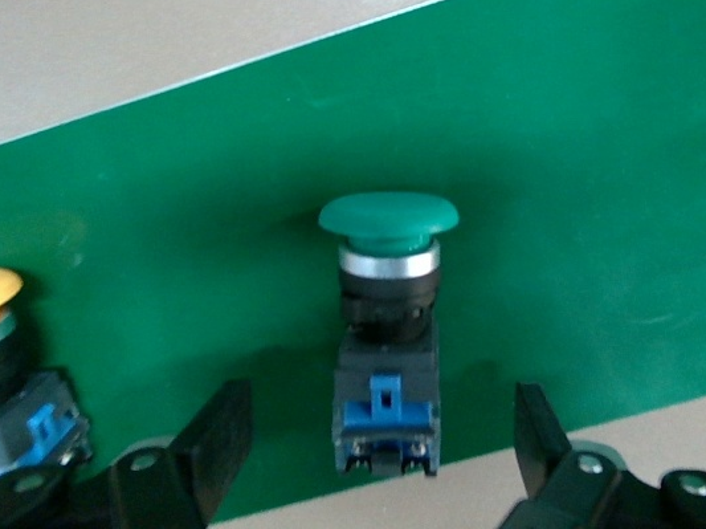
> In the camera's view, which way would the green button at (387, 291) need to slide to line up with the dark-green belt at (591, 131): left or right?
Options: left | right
right
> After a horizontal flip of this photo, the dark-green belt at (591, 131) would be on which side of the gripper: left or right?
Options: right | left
left
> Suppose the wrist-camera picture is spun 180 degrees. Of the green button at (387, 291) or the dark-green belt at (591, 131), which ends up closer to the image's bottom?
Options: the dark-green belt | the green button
the dark-green belt
